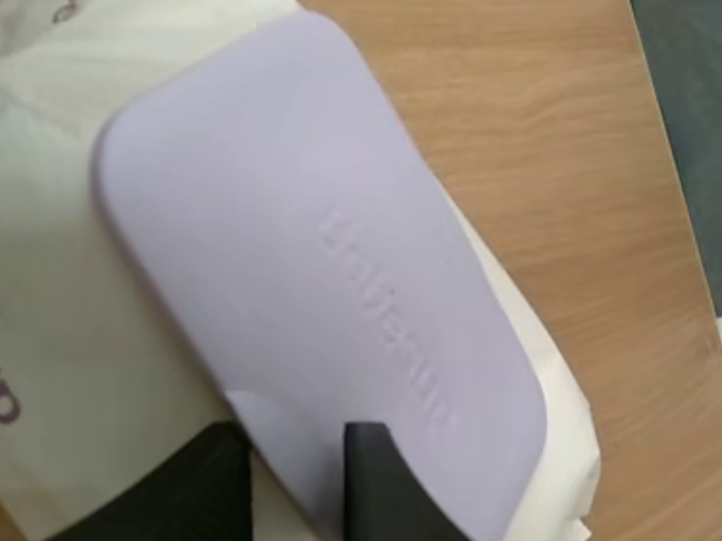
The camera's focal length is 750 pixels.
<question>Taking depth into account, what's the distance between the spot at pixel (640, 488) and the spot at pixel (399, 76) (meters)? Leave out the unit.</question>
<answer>0.18</answer>
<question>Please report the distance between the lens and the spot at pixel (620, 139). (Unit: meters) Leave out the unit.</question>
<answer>0.32</answer>
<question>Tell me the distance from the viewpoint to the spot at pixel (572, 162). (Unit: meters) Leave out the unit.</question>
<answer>0.30</answer>
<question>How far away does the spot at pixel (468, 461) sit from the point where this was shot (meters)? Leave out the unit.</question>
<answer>0.14</answer>
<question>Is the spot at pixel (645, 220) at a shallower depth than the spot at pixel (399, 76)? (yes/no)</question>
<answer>no</answer>
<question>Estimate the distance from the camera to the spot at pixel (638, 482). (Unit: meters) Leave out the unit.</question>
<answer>0.29</answer>
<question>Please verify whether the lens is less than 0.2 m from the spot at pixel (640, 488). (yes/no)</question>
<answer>no</answer>
